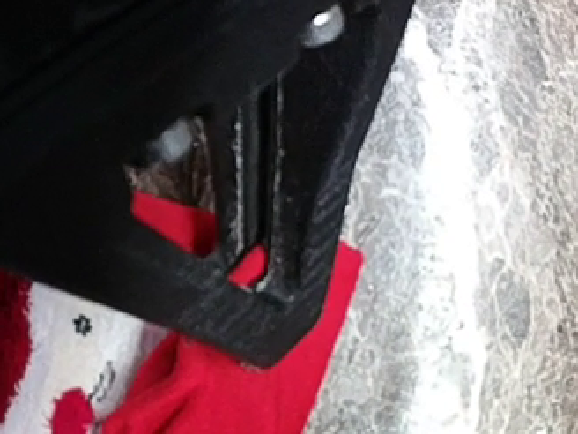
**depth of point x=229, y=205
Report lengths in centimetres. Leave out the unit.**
9.4

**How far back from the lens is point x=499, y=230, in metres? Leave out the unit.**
0.129

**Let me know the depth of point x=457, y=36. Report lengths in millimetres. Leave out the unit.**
132

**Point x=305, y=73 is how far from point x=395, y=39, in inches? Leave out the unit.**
0.5

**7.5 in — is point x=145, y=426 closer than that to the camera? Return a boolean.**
True

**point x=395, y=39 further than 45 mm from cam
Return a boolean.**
True

